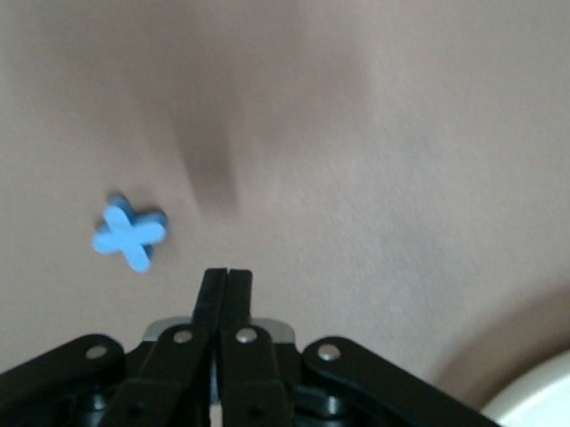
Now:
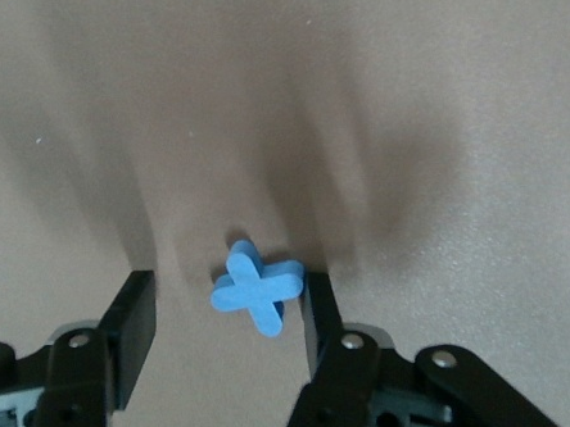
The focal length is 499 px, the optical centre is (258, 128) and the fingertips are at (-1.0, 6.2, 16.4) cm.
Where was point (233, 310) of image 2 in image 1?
[110, 252]
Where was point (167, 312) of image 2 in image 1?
[57, 253]
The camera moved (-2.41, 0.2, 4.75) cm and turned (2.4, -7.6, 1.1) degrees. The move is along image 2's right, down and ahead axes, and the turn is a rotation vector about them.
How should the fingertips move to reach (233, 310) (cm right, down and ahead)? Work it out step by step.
Match in image 1: (110, 252)
Lens distortion: small
Corrected for the turn = (110, 252) rotated by (-2.4, 7.6, -1.1) degrees = (181, 273)
Parallax in x = 181 − 233 = -52 px
Pixels from centre = 181 − 258 = -77 px
Depth = (focal length × move right − pixels from centre × move ahead) / parallax = (499 × (-2.41) − (-77) × 4.75) / (-52) = (-1202.59 − (-365.75)) / (-52) = -836.84 / (-52) = 16.1 cm
Right of the camera = (x − centre x) × depth / focal length = (233 − 258) × 16.1 / 499 = -0.8 cm
Down from the camera = (y − centre y) × depth / focal length = (310 − 128) × 16.1 / 499 = 5.9 cm
From the fingertips = (right, down, depth) − fingertips = (-0.8, 5.9, 16.1) − (-1.0, 6.2, 16.4) = (0.2, -0.3, -0.3) cm
Would closing now pinch that exact spot? yes
